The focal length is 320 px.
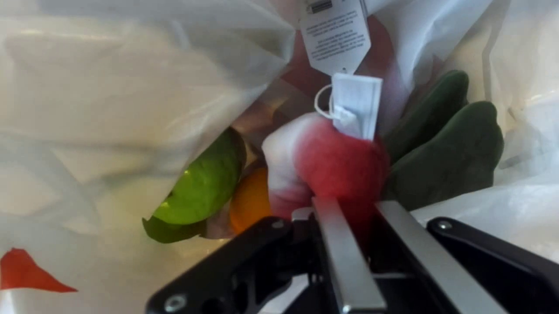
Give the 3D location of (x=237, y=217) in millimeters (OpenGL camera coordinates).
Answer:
(-31, -42, -226)

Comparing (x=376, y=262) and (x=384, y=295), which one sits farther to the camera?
(x=376, y=262)

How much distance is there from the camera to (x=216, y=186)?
211mm

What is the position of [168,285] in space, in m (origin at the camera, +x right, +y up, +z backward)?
(-0.030, -0.034, -0.085)

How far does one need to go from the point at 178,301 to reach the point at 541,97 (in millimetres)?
231

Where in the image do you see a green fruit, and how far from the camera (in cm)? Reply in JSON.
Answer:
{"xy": [205, 188], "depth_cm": 20.7}

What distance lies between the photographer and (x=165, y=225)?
0.750ft

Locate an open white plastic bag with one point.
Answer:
[87, 109]

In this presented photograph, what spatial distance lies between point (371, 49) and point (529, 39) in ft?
0.310

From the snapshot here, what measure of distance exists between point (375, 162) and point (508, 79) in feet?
0.444

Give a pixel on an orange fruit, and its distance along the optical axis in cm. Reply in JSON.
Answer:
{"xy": [251, 201], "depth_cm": 22.0}

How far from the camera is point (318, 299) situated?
0.084 metres

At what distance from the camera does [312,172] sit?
0.434ft

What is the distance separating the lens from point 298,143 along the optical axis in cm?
13.9

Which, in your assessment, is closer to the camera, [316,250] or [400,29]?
[316,250]

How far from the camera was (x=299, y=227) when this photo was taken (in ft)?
0.407

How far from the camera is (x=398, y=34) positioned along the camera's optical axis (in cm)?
18.2

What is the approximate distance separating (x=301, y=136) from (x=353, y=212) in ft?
0.126

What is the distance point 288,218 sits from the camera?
0.153m

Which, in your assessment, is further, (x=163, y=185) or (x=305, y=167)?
(x=163, y=185)

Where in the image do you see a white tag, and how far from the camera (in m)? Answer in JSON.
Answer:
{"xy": [358, 102], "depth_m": 0.127}
